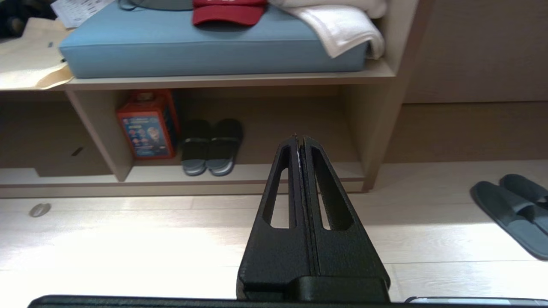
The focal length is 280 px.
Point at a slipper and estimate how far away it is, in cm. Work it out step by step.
Position in the image: (227, 138)
Edges: (210, 143), (237, 151)
Size in pixels = sqrt((237 - 210)^2 + (151 - 143)^2) = 28 px
True size ≈ 10.1 cm
Distance = focal length * true size / size in pixels = 280 * 10.1 / 28 = 101.0 cm
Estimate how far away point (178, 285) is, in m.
0.73
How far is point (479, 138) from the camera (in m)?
1.14
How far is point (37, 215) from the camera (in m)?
0.90
